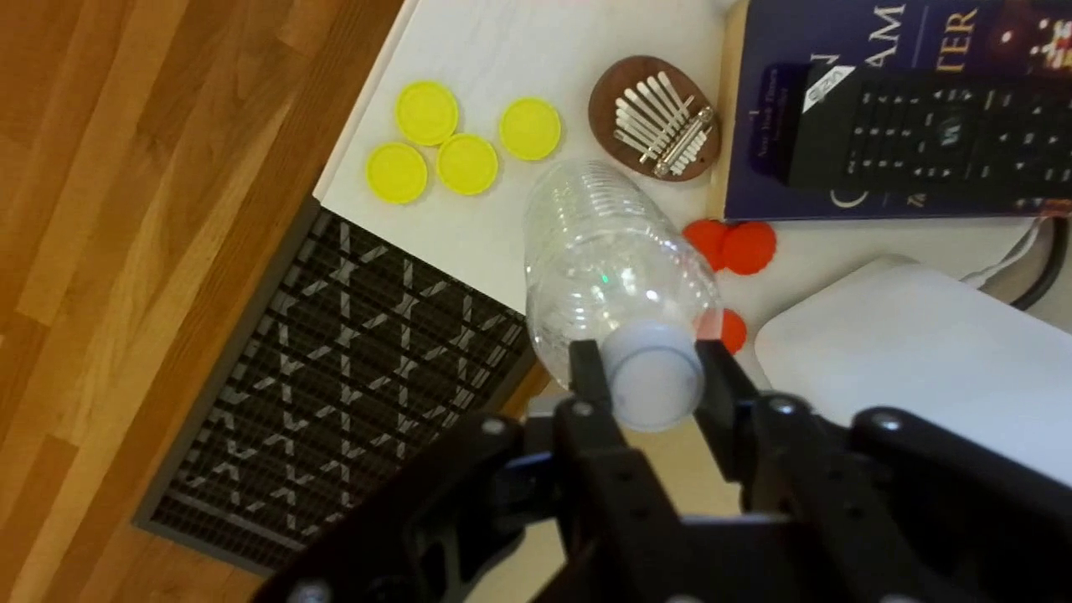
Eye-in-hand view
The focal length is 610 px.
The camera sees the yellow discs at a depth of 31.9 cm.
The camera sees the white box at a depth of 27.6 cm.
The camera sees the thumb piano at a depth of 29.9 cm.
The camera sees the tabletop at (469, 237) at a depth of 33.8 cm.
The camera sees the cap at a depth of 15.8 cm.
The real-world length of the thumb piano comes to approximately 7.0 cm.
